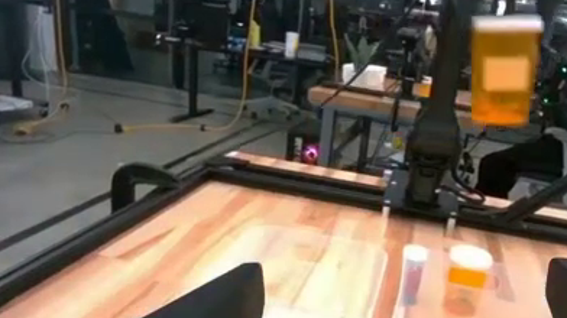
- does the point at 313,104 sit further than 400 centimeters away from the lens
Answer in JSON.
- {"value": false}
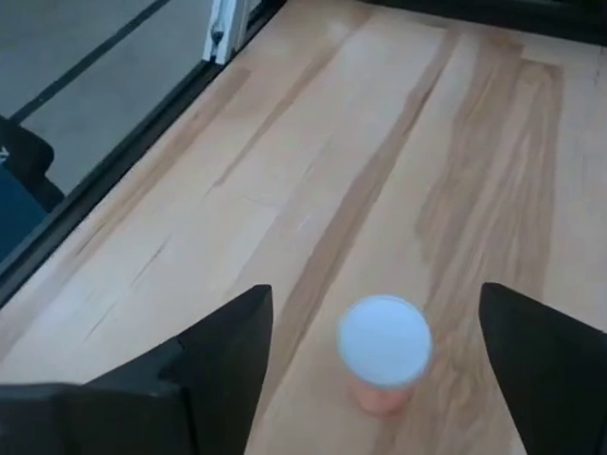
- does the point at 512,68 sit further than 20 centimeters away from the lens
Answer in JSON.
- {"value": true}
